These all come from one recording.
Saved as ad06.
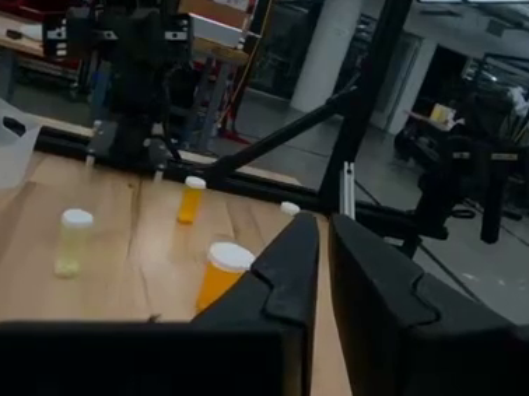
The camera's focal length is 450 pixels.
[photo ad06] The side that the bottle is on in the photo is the left.
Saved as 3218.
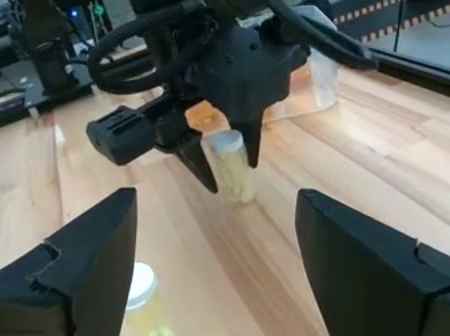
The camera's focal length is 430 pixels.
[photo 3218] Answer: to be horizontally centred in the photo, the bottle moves right.
